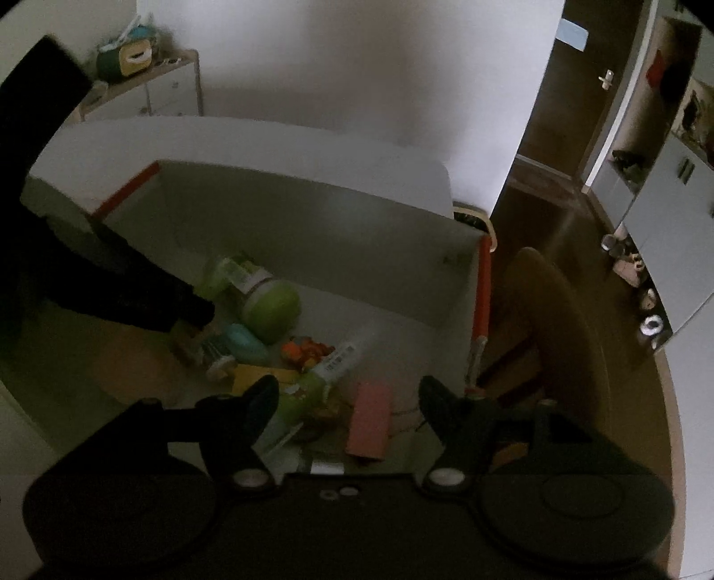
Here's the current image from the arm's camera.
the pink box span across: 2.5 cm
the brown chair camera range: 30.2 cm
